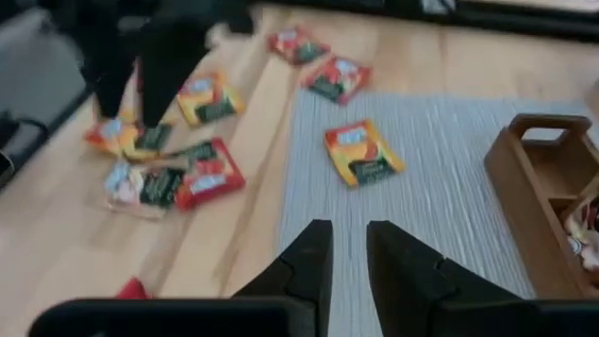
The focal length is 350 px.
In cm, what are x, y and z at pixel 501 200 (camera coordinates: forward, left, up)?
(31.2, -19.0, -3.0)

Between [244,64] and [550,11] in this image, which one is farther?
[550,11]

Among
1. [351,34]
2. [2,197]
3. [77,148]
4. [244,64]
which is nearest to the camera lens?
[2,197]

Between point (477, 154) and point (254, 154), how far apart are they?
234mm

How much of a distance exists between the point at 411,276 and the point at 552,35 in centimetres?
61.9

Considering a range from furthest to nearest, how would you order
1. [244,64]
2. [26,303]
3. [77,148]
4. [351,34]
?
1. [351,34]
2. [244,64]
3. [77,148]
4. [26,303]

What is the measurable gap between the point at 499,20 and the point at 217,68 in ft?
1.420

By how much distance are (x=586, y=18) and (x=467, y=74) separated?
0.853 feet

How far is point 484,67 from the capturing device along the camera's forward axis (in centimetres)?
46.1

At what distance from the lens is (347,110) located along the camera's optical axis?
40.2 cm

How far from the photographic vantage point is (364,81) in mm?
433

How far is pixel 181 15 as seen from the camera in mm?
196

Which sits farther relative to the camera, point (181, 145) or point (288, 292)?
point (181, 145)

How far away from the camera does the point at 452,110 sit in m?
0.402

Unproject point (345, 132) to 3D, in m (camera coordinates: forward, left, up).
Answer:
(0.367, -0.049, 0.039)

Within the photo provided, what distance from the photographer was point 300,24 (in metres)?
0.533

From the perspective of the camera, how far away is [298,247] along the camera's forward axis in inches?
3.19

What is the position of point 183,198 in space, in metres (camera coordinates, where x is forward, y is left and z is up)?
(0.316, 0.104, -0.027)

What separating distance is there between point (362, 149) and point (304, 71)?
0.520 ft

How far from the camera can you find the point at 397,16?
0.544 m

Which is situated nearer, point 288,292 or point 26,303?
point 288,292

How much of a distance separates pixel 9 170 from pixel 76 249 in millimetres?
116

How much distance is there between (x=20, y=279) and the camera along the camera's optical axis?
27.5 centimetres
